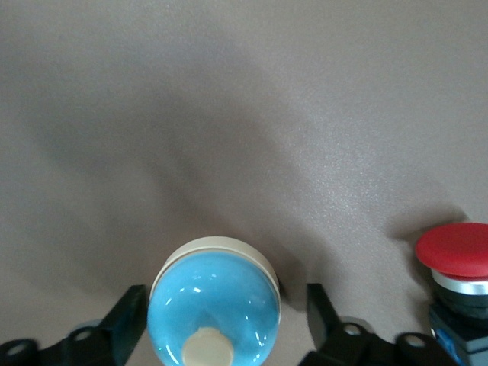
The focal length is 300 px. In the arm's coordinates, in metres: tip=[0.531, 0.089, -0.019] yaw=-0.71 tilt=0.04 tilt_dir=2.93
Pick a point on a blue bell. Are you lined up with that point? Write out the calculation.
Blue bell: at (215, 301)
Spot straight below the gripper: (226, 291)
Gap right in the image ≈ 0.000 m
Gap up in the image ≈ 0.020 m (measured in the arm's xy plane; from this camera angle, the point appears below the landing spot)
Image right, in the arm's axes = (cos(yaw), sin(yaw)) = (cos(-0.71), sin(-0.71)) = (0.758, -0.652)
Image up, in the arm's axes = (-sin(yaw), cos(yaw)) = (0.652, 0.758)
Move = gap right · image right + gap up · image up = 0.000 · (0.758, -0.652) + 0.020 · (0.652, 0.758) = (0.013, 0.015) m
Target = tip + move = (0.531, 0.089) + (0.013, 0.015) = (0.544, 0.104) m
Distance to move = √(0.013² + 0.015²) = 0.01985 m
Lined up (within 0.02 m)? 0.01985 < 0.02, so yes
